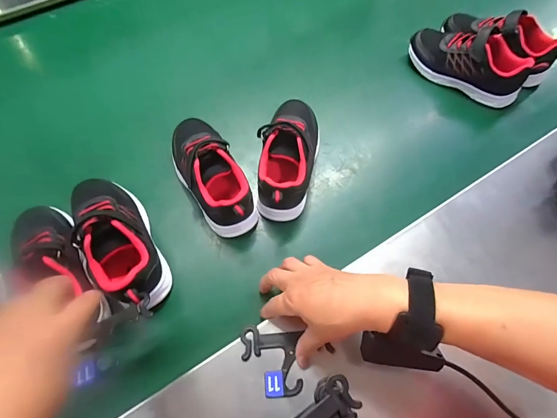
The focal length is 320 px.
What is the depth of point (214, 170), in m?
0.405
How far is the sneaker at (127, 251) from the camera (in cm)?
40.6
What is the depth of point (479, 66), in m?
0.501
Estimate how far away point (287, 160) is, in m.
0.416
